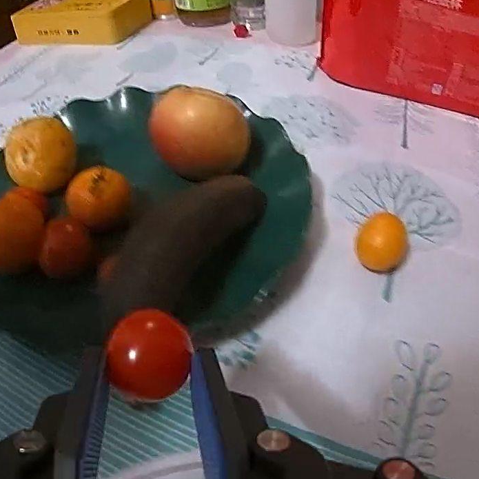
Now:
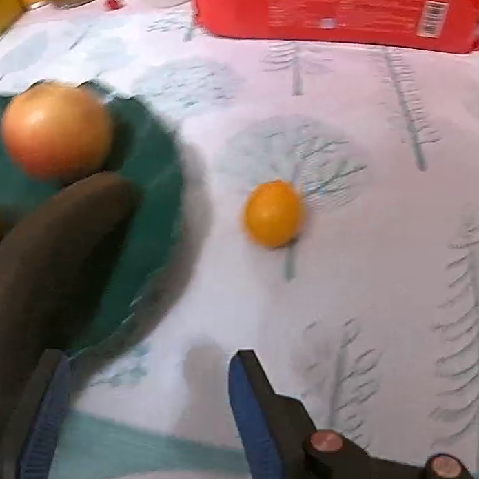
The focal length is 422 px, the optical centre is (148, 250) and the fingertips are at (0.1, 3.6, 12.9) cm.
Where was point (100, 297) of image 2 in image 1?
[223, 284]
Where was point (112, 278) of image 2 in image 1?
[235, 269]
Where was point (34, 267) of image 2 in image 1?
[184, 240]
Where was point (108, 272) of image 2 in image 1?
[232, 263]
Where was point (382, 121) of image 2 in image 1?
[473, 184]
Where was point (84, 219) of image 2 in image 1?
[227, 209]
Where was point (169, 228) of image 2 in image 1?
[298, 235]
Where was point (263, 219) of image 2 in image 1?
[374, 244]
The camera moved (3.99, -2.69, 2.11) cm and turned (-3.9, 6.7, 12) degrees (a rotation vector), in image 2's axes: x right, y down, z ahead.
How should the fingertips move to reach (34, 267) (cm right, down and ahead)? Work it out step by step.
Match in image 1: (184, 240)
Lens distortion: small
Corrected for the turn = (184, 240) rotated by (3.9, -6.7, -12) degrees = (129, 209)
Shift in x = 129 − 34 = 95 px
Pixels from centre = 129 − 148 = -19 px
Depth = (focal length × move right − pixels from centre × move ahead) ÷ shift = (422 × 3.99 − (-19) × 2.11) ÷ 95 = (1683.78 − (-40.09)) ÷ 95 = 1723.87 ÷ 95 = 18.1 cm
Right of the camera = (x − centre x) × depth ÷ focal length = (34 − 148) × 18.1 ÷ 422 = -4.9 cm
Down from the camera = (y − centre y) × depth ÷ focal length = (267 − 250) × 18.1 ÷ 422 = 0.7 cm
Offset = (right, down, depth) − fingertips = (-4.9, 0.7, 18.1) − (0.1, 3.6, 12.9) = (-5.0, -2.9, 5.2) cm
Between the fingers? no
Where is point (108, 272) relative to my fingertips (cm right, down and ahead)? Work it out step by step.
Match in image 1: (232, 263)
Lens distortion: small
Corrected for the turn = (232, 263) rotated by (3.9, -6.7, -12) degrees = (180, 222)
Shift in x = 180 − 108 = 72 px
Pixels from centre = 180 − 148 = 32 px
Depth = (focal length × move right − pixels from centre × move ahead) ÷ shift = (422 × 3.99 − 32 × 2.11) ÷ 72 = (1683.78 − 67.52) ÷ 72 = 1616.26 ÷ 72 = 22.4 cm
Right of the camera = (x − centre x) × depth ÷ focal length = (108 − 148) × 22.4 ÷ 422 = -2.1 cm
Down from the camera = (y − centre y) × depth ÷ focal length = (272 − 250) × 22.4 ÷ 422 = 1.2 cm
Offset = (right, down, depth) − fingertips = (-2.1, 1.2, 22.4) − (0.1, 3.6, 12.9) = (-2.2, -2.4, 9.5) cm
Between the fingers? no
